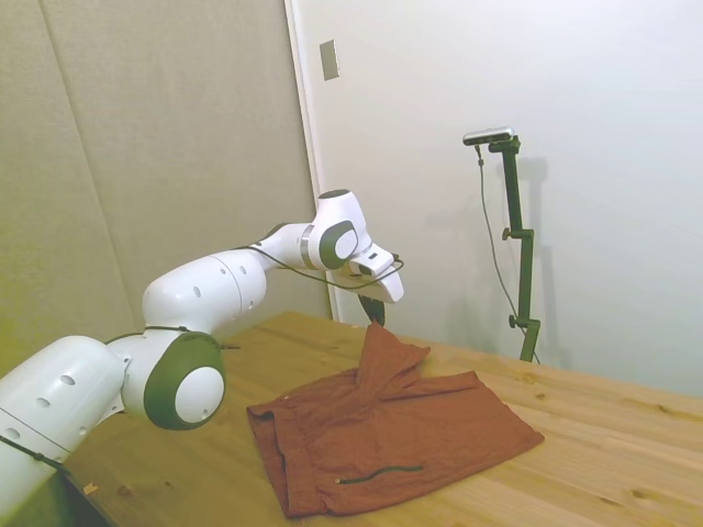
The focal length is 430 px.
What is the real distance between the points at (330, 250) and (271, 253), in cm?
12.5
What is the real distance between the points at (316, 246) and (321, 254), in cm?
1.7
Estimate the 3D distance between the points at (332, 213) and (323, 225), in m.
0.034
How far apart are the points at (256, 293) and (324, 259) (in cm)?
18.8
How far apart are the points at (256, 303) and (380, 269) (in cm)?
30.4
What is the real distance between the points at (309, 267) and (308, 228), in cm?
7.5
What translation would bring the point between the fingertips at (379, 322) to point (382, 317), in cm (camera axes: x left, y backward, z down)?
-0.7, 1.6, -1.3
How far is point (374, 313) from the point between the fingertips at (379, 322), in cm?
3.8
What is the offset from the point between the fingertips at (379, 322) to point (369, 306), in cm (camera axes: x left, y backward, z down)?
2.5, 2.8, -4.0
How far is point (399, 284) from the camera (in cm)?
91.5
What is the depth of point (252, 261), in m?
0.659
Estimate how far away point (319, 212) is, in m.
0.852
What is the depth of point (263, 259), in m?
0.825
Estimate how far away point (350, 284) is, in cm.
100.2
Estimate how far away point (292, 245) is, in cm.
84.4
